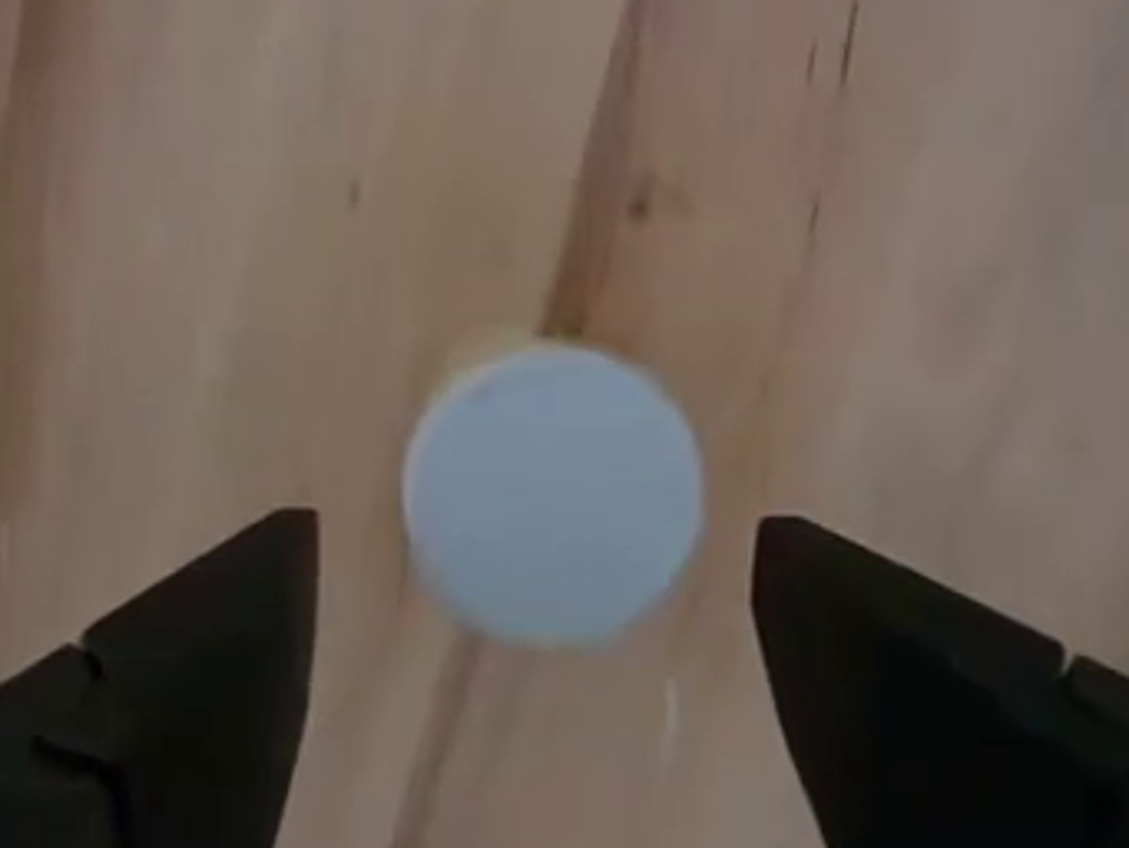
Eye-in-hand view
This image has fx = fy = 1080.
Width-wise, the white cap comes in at 3.0 centimeters.
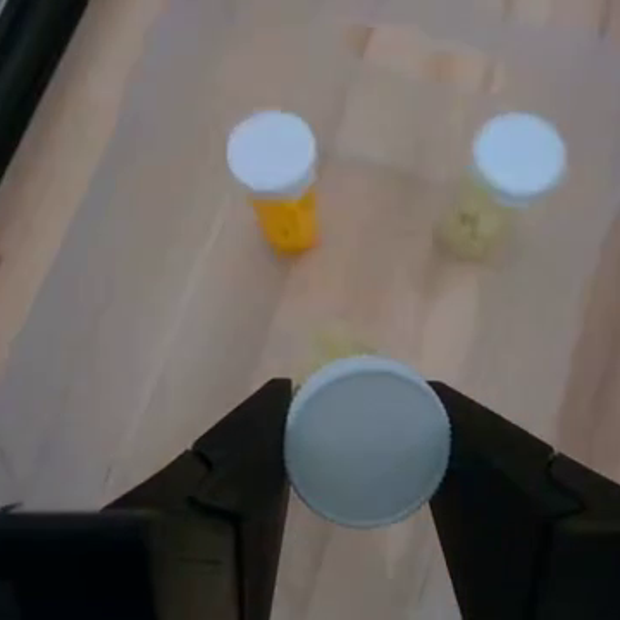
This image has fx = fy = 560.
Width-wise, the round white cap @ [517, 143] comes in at 2.6 centimeters.
